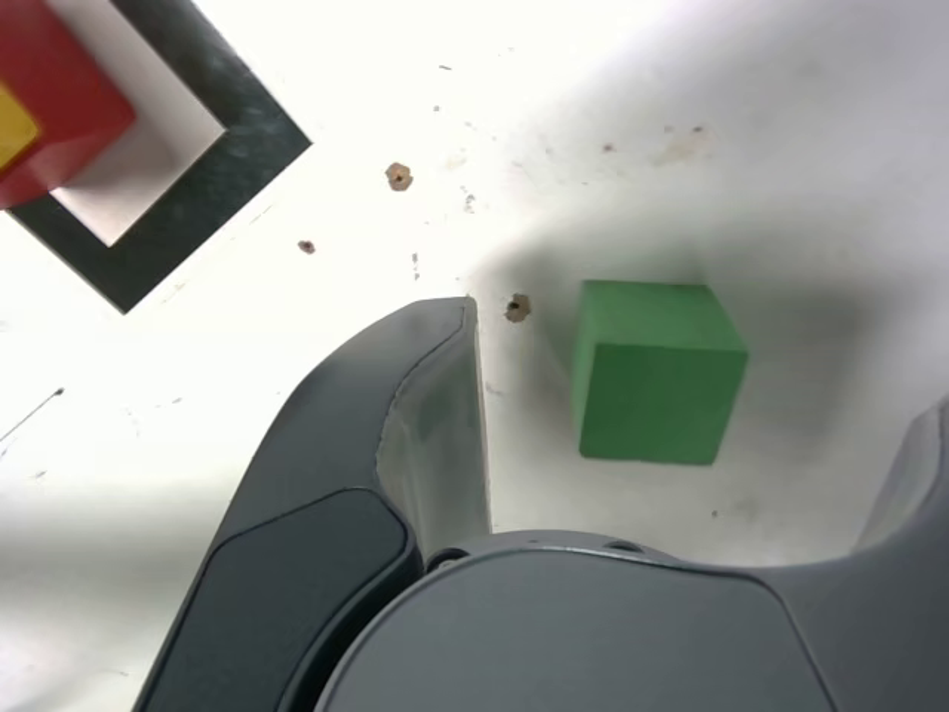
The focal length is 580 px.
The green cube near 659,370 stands four centimetres high.
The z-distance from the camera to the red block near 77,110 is fifteen centimetres.
